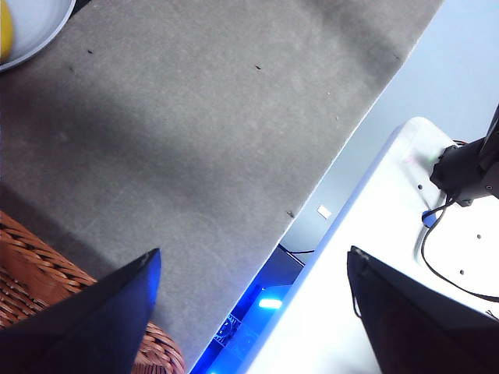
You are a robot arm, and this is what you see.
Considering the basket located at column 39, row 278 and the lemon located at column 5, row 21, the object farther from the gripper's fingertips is the lemon.
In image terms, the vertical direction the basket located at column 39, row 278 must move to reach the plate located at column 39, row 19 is up.
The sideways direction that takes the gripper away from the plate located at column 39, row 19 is right.
